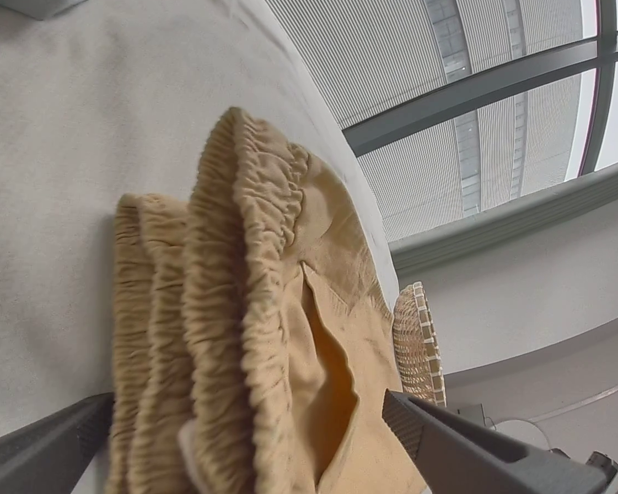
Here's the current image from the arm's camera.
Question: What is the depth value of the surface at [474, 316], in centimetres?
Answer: 181.7

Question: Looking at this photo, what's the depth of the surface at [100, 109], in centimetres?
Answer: 8.3

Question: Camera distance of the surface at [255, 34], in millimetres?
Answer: 346

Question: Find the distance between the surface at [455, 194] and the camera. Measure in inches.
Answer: 65.9

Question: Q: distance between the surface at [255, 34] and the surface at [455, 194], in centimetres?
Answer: 163.2

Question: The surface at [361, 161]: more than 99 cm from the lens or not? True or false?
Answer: True

